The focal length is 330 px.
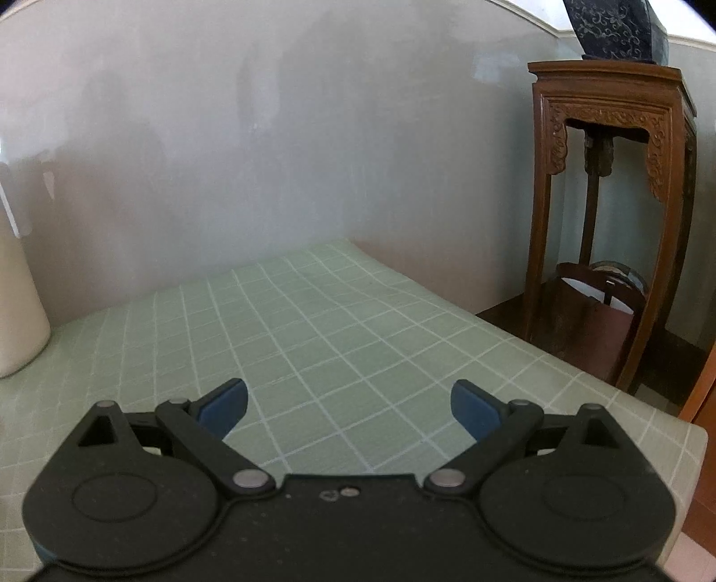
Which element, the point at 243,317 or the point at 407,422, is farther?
the point at 243,317

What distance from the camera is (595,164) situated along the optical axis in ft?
1.945

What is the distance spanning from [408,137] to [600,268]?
0.534 m

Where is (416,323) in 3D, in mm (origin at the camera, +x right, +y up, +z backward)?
(58, -16, -290)

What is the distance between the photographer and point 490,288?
77.9 centimetres

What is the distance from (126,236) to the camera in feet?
1.266

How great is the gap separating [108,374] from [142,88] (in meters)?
0.371

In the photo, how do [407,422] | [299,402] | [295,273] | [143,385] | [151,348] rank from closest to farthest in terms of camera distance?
[407,422] → [299,402] → [143,385] → [151,348] → [295,273]

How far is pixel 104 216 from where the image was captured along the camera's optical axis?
35.9 cm

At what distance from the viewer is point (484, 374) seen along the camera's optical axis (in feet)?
0.715

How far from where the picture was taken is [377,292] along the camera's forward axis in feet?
1.177

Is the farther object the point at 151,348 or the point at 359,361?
the point at 151,348

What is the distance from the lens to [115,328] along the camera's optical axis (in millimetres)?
323

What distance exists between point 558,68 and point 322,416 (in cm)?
65.2

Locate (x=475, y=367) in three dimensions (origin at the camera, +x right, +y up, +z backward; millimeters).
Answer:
(90, -45, -227)

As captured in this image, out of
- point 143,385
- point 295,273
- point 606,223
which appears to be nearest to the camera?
point 143,385

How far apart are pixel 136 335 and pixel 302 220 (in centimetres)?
30.0

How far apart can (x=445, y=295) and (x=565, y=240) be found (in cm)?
49.3

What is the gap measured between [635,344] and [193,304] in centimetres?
72.8

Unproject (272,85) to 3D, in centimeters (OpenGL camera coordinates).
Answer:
(-11.4, 32.0, -40.2)

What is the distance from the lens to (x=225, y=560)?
0.035 metres

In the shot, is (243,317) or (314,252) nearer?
(243,317)

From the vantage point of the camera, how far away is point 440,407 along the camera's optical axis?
0.644 feet
